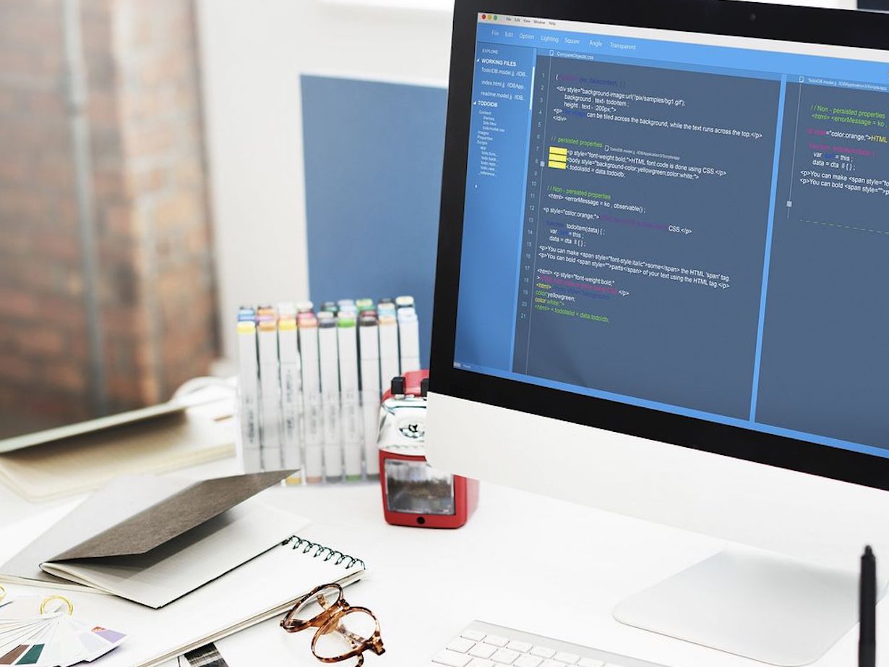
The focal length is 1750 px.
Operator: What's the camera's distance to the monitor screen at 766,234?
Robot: It's 126.8 cm away.
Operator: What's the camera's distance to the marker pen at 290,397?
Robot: It's 152.7 cm away.
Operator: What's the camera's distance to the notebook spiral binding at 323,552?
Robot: It's 138.6 cm away.
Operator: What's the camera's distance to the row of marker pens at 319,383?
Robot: It's 153.1 cm away.
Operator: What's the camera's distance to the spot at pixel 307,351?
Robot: It's 152.2 cm away.
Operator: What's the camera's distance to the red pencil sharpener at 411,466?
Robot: It's 145.2 cm away.
